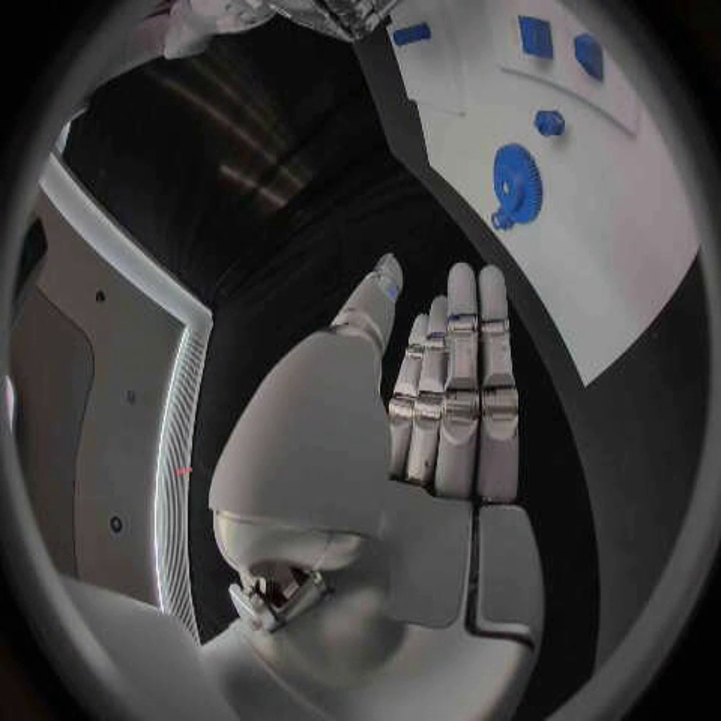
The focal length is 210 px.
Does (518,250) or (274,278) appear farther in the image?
(274,278)

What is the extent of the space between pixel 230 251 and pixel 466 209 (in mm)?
1347

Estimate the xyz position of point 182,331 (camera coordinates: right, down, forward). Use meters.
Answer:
(-1.288, -0.167, 1.102)

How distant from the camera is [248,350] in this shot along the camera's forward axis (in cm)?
97.0

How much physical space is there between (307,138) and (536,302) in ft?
3.400

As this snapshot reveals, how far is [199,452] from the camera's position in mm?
1029

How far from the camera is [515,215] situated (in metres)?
0.141

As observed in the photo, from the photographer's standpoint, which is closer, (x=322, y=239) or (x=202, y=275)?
(x=322, y=239)

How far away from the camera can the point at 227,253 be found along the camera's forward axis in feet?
3.524

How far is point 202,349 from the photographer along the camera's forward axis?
47.42 inches

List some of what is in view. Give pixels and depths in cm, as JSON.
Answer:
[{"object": "blue gear", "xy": [515, 167], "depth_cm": 11.1}]

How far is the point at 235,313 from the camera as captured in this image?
1130 millimetres

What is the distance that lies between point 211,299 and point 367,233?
131.0 centimetres

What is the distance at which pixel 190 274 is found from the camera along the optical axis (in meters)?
1.087

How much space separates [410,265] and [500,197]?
1.897ft

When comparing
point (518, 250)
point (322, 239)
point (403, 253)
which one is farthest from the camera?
point (322, 239)

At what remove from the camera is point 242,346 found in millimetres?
1006

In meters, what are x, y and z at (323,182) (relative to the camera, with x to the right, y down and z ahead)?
(-0.211, -0.738, 0.895)
